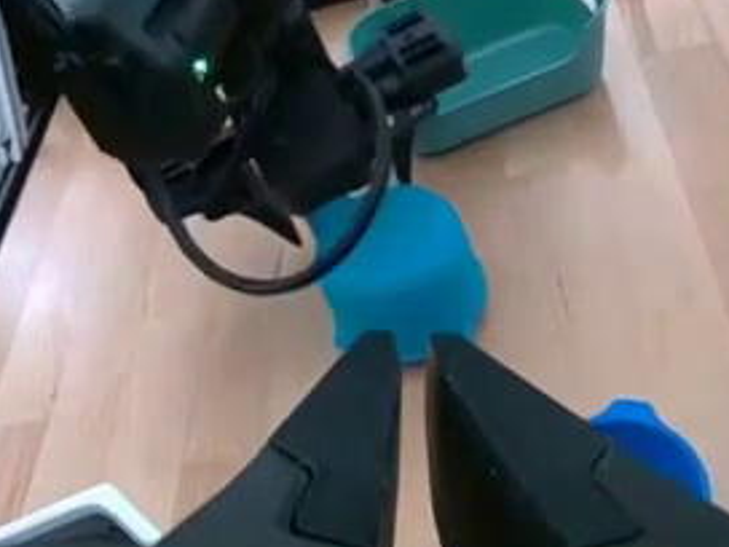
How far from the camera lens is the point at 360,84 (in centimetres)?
40.3

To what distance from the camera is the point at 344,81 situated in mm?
408

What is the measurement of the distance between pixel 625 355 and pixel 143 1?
271 millimetres

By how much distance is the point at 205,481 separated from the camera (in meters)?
0.447

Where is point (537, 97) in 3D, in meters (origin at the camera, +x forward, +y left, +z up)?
(0.535, -0.106, 0.109)

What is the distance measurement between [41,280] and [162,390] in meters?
0.159

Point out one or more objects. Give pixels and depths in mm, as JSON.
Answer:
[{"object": "basket", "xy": [507, 41], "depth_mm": 602}]

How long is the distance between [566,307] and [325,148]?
15.2cm

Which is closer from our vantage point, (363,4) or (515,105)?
(515,105)

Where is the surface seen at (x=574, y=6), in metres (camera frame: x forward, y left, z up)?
(0.569, -0.139, 0.177)

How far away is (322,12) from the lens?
0.713 metres

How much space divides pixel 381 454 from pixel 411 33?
40.2cm

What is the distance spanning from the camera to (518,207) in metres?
0.503

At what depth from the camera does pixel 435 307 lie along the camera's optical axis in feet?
1.401

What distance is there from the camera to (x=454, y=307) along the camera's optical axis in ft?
1.418

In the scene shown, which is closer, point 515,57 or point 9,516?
point 9,516

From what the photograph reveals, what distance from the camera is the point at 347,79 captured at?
0.408 meters

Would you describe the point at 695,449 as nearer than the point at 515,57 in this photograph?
Yes
